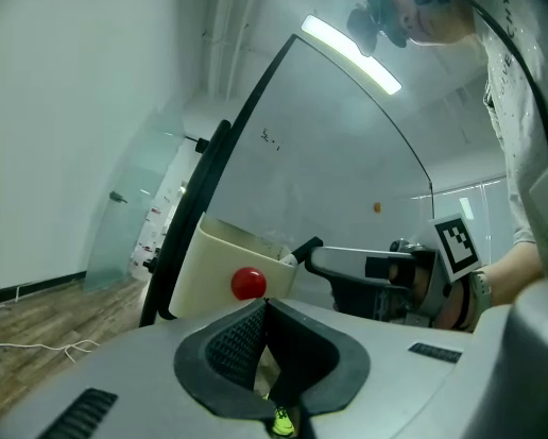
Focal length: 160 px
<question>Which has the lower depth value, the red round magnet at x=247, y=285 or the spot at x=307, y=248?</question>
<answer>Going with the red round magnet.</answer>
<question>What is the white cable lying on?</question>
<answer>The wood-look floor</answer>
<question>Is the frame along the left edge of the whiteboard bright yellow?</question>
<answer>No, it's black</answer>
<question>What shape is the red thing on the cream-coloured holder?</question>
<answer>Round</answer>
